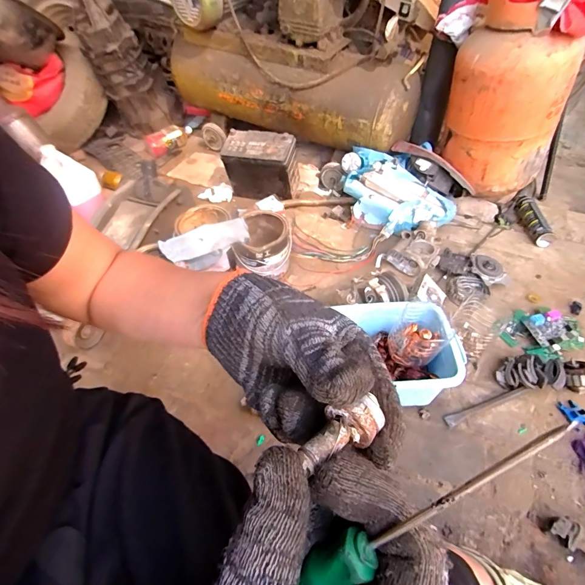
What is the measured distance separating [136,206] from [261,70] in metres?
0.643

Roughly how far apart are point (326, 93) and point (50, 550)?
1.258m

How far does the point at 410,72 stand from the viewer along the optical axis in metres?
1.031

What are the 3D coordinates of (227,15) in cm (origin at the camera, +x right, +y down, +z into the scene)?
(-22.1, -94.8, 117.8)

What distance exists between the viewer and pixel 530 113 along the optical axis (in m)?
0.916

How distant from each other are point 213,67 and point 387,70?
2.075ft

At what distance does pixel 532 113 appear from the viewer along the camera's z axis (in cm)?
91.4

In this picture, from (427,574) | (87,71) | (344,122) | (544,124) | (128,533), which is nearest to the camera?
(427,574)

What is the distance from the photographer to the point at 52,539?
11.39 inches

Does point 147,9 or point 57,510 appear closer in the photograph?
point 57,510

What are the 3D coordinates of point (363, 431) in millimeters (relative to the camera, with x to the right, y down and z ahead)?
(31, 60, 149)

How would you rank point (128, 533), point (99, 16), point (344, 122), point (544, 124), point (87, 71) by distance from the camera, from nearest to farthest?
1. point (128, 533)
2. point (544, 124)
3. point (344, 122)
4. point (99, 16)
5. point (87, 71)

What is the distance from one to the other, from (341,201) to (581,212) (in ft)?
2.518

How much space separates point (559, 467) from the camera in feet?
2.196

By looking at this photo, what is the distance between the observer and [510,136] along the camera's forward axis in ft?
3.201

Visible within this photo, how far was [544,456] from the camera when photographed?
2.251ft

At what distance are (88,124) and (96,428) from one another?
1.552m

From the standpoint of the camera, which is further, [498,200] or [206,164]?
[206,164]

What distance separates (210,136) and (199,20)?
406 mm

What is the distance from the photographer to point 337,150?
1248 mm

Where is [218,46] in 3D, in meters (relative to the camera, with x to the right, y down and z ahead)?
(-0.266, -0.886, 1.240)

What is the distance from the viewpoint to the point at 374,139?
1.121 m

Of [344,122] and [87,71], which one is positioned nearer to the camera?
[344,122]
